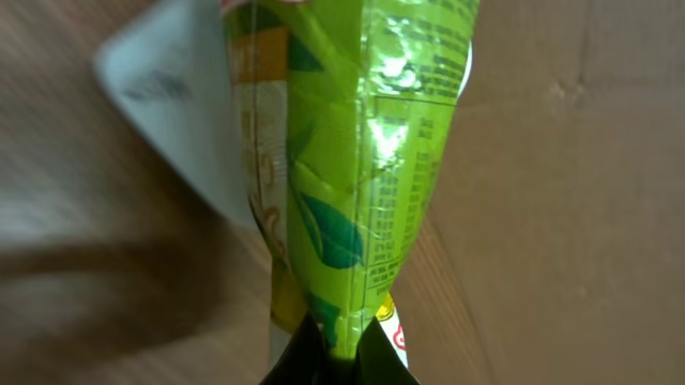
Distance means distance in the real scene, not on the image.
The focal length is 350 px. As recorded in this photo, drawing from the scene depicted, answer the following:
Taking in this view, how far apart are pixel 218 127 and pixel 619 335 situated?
0.401 m

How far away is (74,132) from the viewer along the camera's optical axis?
0.123 meters

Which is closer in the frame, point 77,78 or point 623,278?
point 77,78

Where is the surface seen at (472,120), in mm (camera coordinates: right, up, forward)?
(101, 54, 264)

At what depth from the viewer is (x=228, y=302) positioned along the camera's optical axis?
167mm

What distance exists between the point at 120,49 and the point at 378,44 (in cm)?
11.5

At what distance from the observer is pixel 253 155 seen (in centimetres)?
7.3

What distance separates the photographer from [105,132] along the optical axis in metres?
0.130

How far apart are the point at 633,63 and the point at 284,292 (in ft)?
0.756

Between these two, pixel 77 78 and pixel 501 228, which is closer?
pixel 77 78

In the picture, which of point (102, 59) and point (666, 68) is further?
point (666, 68)

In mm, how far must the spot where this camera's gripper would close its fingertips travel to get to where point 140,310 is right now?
92

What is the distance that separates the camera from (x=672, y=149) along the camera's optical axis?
211 millimetres

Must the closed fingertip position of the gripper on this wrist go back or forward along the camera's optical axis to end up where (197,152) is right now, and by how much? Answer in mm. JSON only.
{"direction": "forward", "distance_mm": 48}

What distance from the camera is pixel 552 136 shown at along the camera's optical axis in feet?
0.792

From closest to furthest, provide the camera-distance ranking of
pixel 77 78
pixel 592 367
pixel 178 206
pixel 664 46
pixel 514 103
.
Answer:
1. pixel 77 78
2. pixel 178 206
3. pixel 664 46
4. pixel 514 103
5. pixel 592 367

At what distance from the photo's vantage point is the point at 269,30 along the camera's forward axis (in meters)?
0.064

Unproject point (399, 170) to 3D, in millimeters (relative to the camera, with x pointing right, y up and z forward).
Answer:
(11, 4, 65)

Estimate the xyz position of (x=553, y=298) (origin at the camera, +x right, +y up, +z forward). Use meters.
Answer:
(0.212, -0.107, 0.339)

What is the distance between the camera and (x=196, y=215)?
15.6 cm

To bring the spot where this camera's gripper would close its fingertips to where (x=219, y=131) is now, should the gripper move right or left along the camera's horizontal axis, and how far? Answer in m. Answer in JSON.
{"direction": "left", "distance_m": 0.048}

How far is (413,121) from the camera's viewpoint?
6.4cm

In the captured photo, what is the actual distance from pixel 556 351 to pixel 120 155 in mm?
458

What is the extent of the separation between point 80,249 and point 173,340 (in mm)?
54

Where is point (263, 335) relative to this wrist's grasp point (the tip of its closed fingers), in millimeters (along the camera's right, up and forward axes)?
(-40, -41, 88)

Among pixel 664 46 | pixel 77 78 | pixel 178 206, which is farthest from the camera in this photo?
pixel 664 46

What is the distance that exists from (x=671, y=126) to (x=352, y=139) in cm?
24.3
